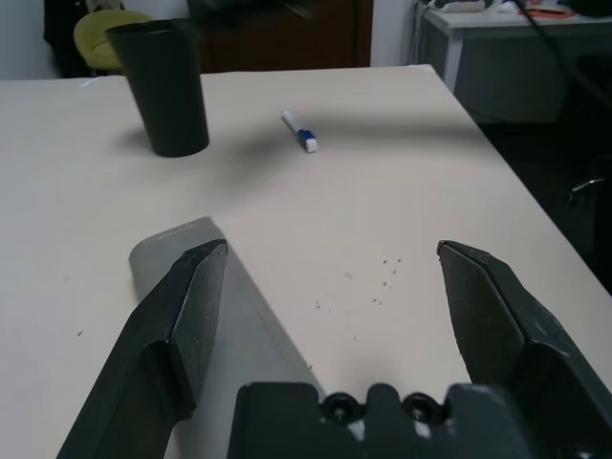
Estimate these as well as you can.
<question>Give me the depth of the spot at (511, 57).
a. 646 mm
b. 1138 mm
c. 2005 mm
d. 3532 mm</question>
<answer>c. 2005 mm</answer>
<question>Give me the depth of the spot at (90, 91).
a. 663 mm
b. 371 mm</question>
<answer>a. 663 mm</answer>
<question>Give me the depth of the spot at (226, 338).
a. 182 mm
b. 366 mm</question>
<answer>a. 182 mm</answer>
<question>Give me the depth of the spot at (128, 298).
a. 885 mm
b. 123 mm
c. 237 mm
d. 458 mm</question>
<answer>c. 237 mm</answer>
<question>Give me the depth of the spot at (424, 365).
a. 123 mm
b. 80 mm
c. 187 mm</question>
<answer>c. 187 mm</answer>
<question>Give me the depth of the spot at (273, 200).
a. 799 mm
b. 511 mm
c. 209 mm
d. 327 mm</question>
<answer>d. 327 mm</answer>
